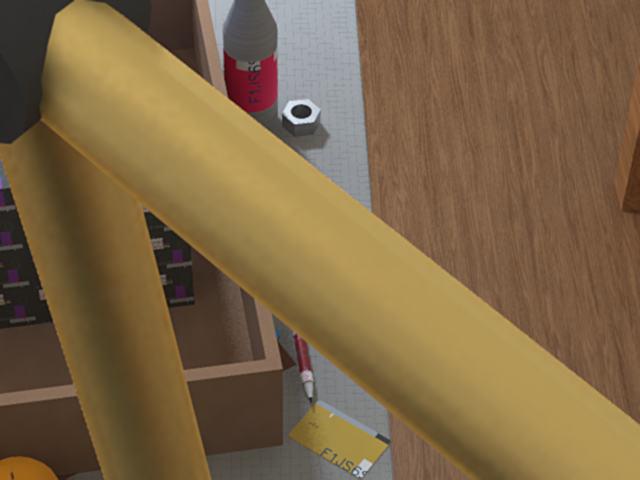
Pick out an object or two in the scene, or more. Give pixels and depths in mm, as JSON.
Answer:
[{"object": "nut", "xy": [301, 111], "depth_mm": 1893}, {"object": "card", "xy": [339, 439], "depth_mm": 1594}]

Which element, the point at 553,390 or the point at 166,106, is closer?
the point at 553,390

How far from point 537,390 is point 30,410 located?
0.738 metres

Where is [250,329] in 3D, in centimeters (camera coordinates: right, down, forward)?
(-7.0, 9.0, 164.6)

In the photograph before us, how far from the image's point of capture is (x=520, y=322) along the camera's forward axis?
2773 mm

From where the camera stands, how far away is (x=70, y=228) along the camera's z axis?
105.3cm

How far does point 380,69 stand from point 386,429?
1676 millimetres

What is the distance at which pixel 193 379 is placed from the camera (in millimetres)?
1491

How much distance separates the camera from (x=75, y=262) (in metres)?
1.073

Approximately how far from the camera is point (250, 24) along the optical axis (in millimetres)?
1762

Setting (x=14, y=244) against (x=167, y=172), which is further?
(x=14, y=244)

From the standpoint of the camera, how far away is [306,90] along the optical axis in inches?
75.99

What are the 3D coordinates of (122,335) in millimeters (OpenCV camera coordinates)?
(-135, 65, 1122)

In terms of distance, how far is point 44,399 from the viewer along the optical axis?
147.4 cm

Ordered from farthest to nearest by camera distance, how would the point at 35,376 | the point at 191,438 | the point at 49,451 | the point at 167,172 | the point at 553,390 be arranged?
the point at 35,376
the point at 49,451
the point at 191,438
the point at 167,172
the point at 553,390

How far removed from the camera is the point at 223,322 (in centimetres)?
168.8

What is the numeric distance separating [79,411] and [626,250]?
1.590m

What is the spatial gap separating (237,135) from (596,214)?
2.098 metres
